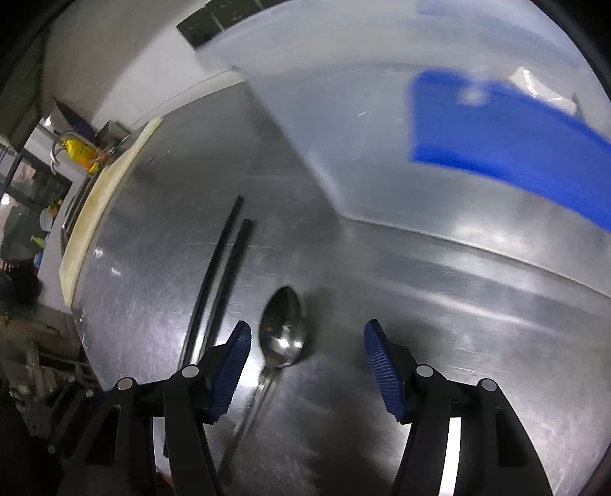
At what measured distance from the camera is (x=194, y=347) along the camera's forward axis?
8.20 inches

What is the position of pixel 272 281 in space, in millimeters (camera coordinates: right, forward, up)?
(-28, 199, -16)

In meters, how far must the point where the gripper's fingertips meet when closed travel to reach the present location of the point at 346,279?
0.062

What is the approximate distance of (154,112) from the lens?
48.6 cm

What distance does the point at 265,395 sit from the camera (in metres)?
0.170

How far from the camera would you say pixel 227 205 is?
245 mm

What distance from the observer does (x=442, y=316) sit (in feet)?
0.476

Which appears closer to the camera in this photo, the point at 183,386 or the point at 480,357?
the point at 183,386

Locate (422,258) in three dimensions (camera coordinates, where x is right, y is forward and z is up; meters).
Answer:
(0.088, 0.161, 0.003)

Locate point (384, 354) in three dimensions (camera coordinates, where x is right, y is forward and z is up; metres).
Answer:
(0.033, 0.089, -0.038)

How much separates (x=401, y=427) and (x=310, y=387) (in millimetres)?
77

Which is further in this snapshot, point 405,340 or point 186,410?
point 405,340

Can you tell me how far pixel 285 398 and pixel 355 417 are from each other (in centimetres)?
5.8

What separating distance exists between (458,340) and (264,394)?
156 mm

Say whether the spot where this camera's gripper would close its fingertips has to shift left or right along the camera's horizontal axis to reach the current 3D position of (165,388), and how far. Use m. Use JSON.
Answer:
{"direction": "left", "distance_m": 0.049}

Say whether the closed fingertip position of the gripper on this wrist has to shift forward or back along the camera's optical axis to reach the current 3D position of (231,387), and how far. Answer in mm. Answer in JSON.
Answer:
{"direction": "back", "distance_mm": 43}

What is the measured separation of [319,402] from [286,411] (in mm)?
30

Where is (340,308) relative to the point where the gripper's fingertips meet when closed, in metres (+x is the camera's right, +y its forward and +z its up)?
(0.026, 0.044, 0.002)

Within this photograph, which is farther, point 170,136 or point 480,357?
point 170,136

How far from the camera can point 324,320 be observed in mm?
175

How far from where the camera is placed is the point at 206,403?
64 millimetres

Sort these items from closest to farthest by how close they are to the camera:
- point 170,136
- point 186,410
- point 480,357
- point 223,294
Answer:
point 186,410 → point 480,357 → point 223,294 → point 170,136

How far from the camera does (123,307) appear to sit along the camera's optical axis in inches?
10.72

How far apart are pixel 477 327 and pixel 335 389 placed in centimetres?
11.6

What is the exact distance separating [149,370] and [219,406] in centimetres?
23.7

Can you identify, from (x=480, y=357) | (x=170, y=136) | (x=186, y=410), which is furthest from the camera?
(x=170, y=136)

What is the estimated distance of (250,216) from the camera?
227mm
